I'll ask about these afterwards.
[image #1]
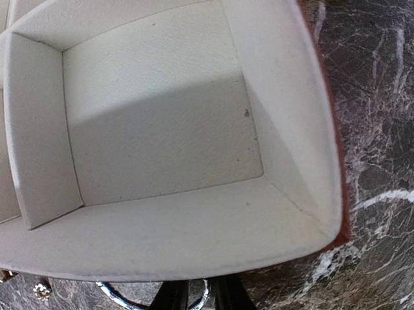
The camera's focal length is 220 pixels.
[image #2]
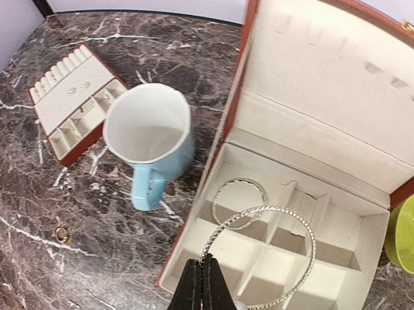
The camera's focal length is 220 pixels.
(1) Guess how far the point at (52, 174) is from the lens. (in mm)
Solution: 301 mm.
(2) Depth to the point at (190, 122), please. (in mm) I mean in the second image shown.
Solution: 190 mm.
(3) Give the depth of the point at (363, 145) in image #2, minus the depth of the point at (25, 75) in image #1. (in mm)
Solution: 113 mm.
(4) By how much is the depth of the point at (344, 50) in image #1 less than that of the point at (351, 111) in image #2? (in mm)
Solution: 79 mm.
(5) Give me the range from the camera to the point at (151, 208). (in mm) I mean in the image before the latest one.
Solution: 70 mm.
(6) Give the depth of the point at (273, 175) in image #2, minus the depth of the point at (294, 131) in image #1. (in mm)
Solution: 218 mm.
